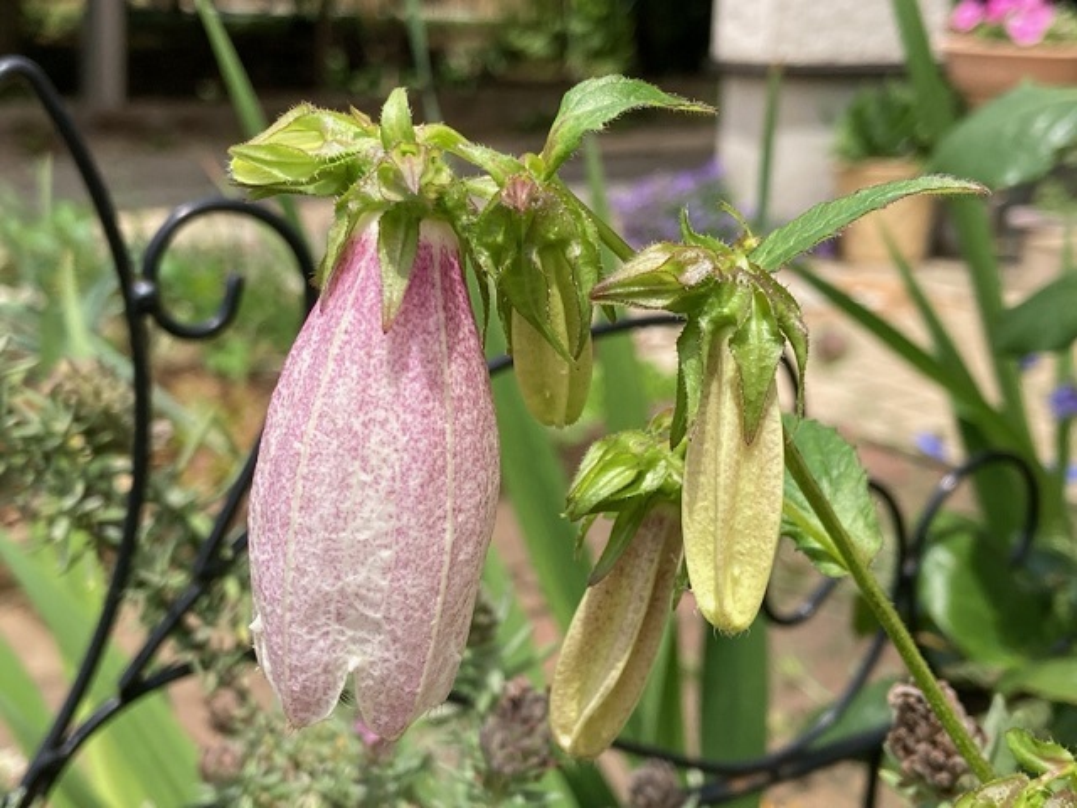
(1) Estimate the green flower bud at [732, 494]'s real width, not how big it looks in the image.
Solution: 0.4in
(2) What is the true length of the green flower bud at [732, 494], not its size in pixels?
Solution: 1.3in
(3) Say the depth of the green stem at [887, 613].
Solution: 9.6in
